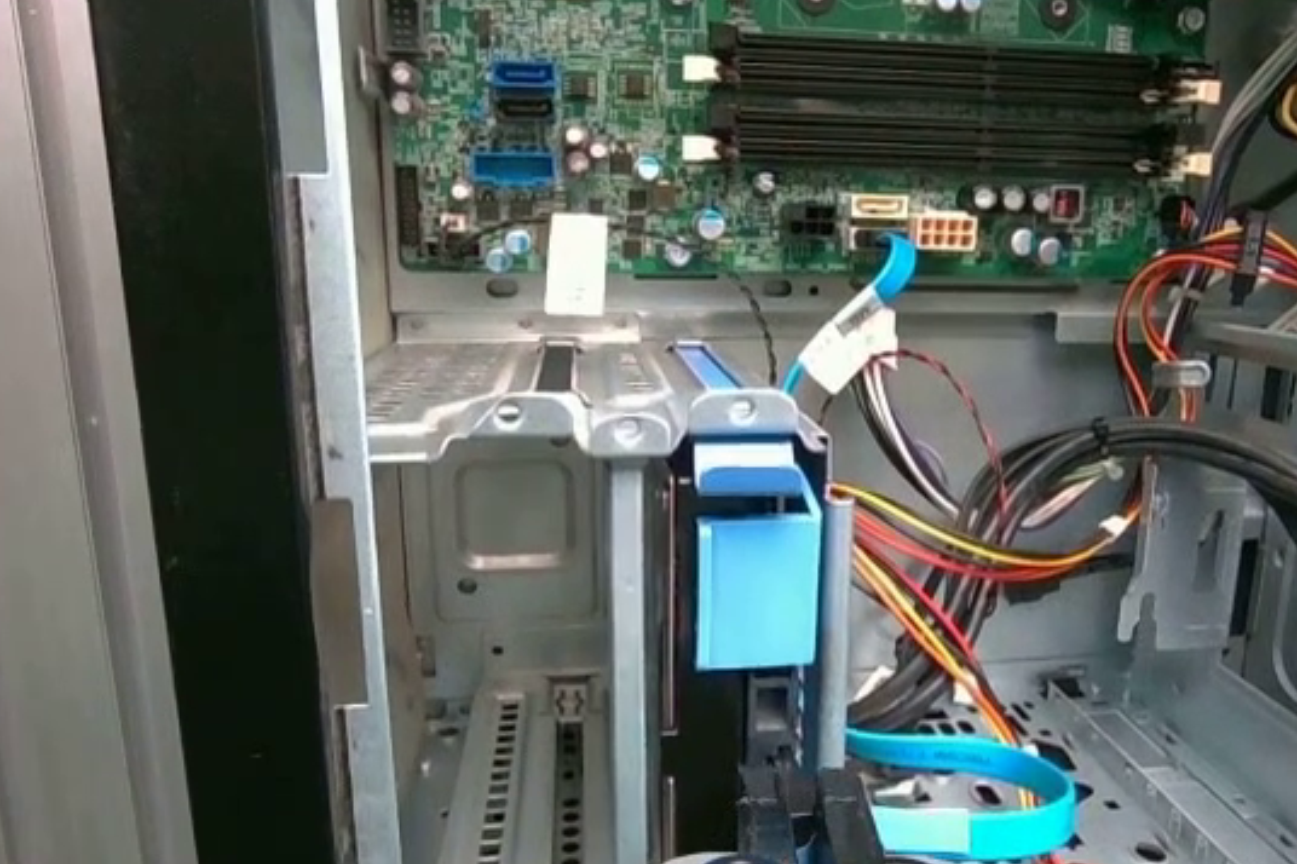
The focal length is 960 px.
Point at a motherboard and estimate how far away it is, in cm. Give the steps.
Position in the image: (775, 59)
Edge pixels: (385, 66), (1201, 66)
Apparent size = 1201 - 385 = 816 px
Actual size ≈ 23.4 cm
Distance = focal length × actual size / apparent size = 960 × 23.4 / 816 = 27.5 cm
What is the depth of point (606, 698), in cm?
30.5
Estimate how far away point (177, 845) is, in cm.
31.8
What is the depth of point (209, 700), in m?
0.13
